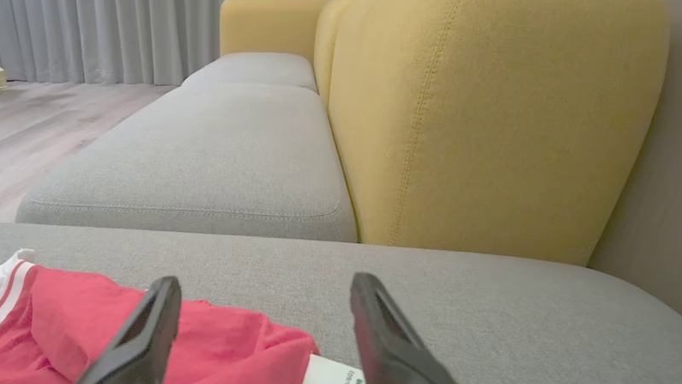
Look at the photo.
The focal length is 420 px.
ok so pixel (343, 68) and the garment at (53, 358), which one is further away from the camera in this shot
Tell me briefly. Pixel (343, 68) is farther.
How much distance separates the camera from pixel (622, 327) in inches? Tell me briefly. Its depth is about 16.1 inches.
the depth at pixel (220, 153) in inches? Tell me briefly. Depth: 30.1 inches.
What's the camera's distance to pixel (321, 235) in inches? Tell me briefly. Depth: 25.8 inches.
